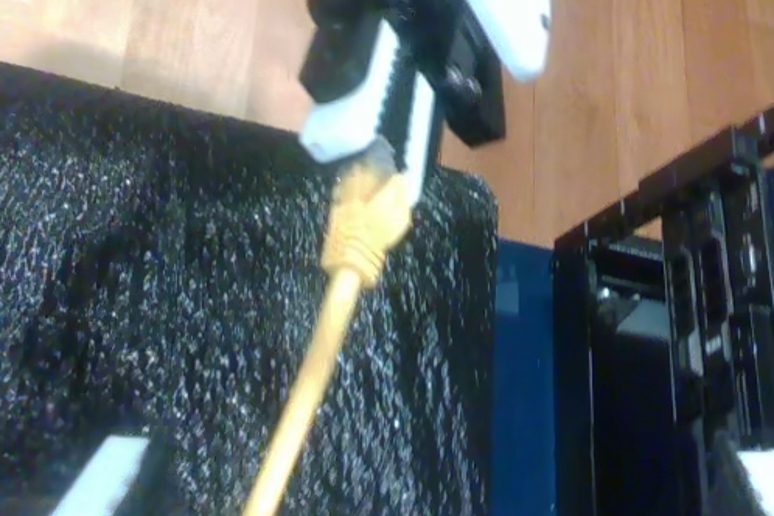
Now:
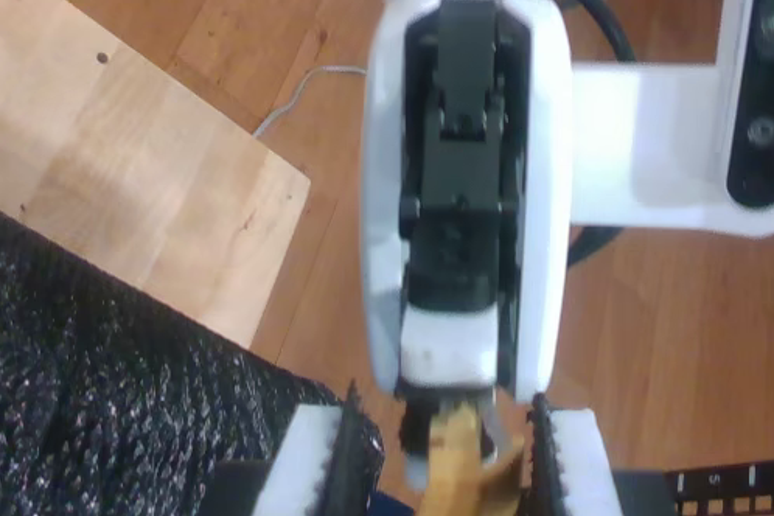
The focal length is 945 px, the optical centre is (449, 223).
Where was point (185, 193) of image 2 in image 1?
[252, 35]
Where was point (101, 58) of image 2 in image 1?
out of view
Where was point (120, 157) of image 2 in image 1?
[184, 21]
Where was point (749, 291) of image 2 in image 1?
out of view
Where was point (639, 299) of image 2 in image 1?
out of view
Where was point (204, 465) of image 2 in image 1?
hidden
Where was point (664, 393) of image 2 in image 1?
out of view
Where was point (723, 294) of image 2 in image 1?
out of view
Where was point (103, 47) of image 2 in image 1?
out of view
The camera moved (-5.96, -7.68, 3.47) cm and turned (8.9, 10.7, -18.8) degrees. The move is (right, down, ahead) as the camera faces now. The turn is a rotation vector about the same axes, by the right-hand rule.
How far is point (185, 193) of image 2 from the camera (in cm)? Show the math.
In image 1: (252, 35)
Lens distortion: small
Corrected for the turn = (252, 35) rotated by (-8.9, -10.7, 18.8) degrees = (119, 92)
Disparity in y = 92 − 193 = -101 px
Pixels from centre = 92 − 223 = -131 px
Depth = (focal length × move down − pixels from centre × move ahead) ÷ disparity = (945 × (-7.68) − (-131) × 3.47) ÷ (-101) = (-7257.6 − (-454.57)) ÷ (-101) = -6803.03 ÷ (-101) = 67.4 cm
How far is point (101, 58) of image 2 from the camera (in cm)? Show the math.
In image 1: out of view, so can't triangulate
Estimated depth ≈ 66.8 cm
